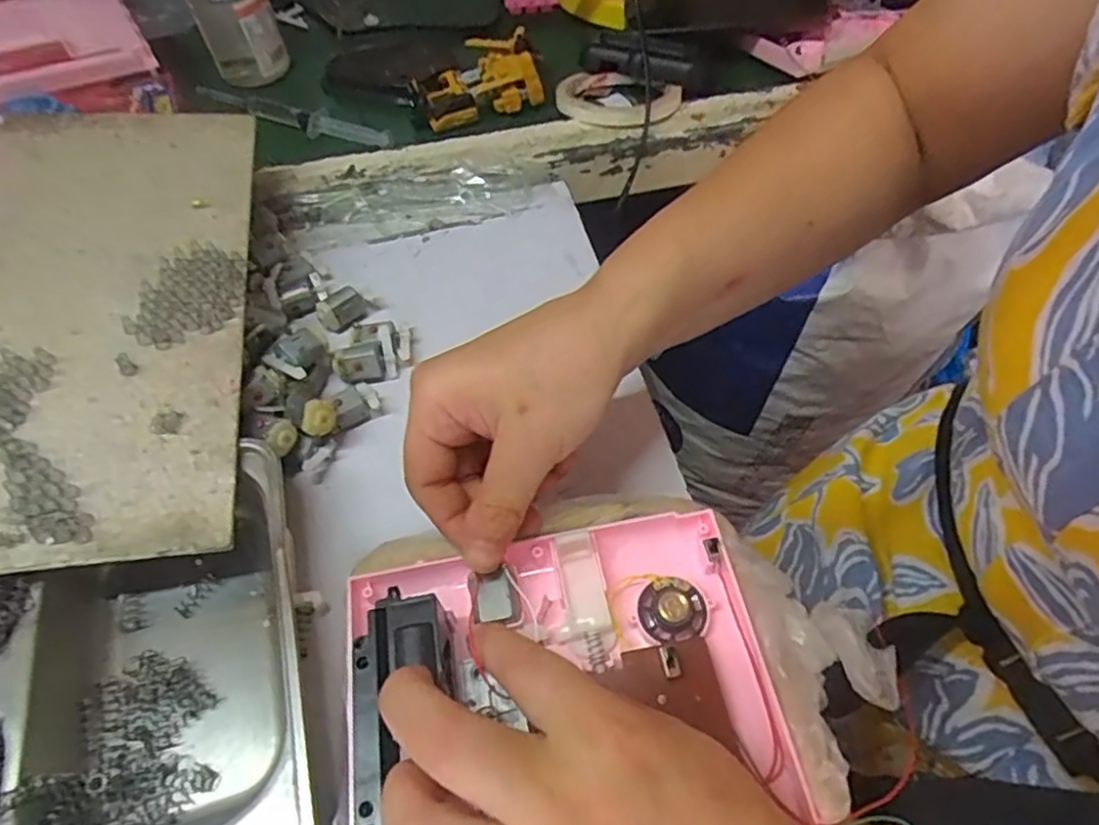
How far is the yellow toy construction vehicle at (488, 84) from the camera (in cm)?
55.2
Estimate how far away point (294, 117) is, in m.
0.540
